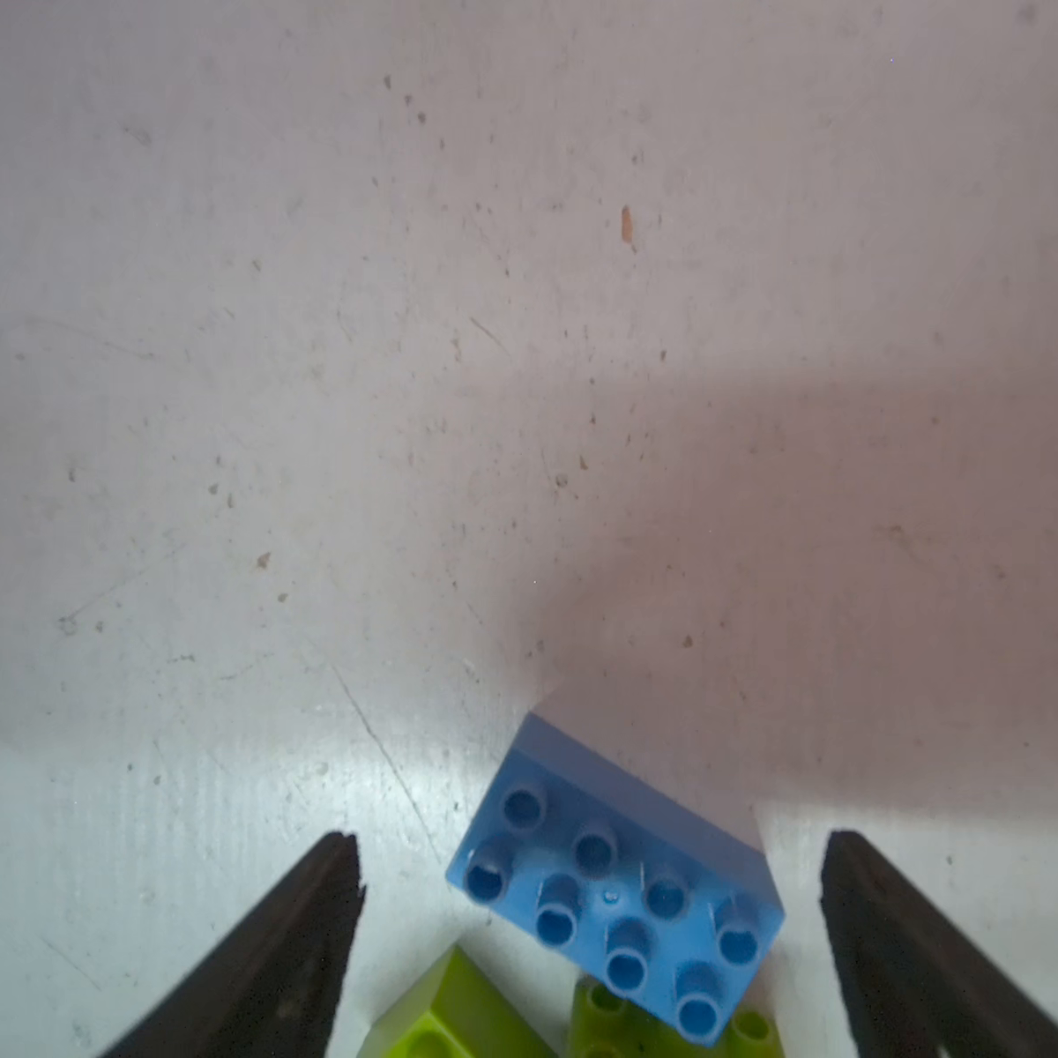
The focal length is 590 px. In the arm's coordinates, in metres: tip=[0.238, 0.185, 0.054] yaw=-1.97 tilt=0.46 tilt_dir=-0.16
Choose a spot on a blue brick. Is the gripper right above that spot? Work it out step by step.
Blue brick: at (618, 880)
Where the gripper would land: (595, 781)
Gap right in the picture ≈ 0.005 m
Gap up in the picture ≈ -0.017 m
Picture right, in the arm's axes = (cos(yaw), sin(yaw)) = (cos(-1.97), sin(-1.97)) = (-0.389, -0.921)
Picture up, in the arm's axes = (-sin(yaw), cos(yaw)) = (0.921, -0.389)
Move = gap right × picture right + gap up × picture up = 0.005 × (-0.389, -0.921) + (-0.017) × (0.921, -0.389) = (-0.018, 0.002) m
Target = tip + move = (0.238, 0.185) + (-0.018, 0.002) = (0.220, 0.187) m
Distance to move = √((-0.018)² + 0.002²) = 0.018 m
Lined up (within 0.02 m)? 0.018 < 0.02, so yes
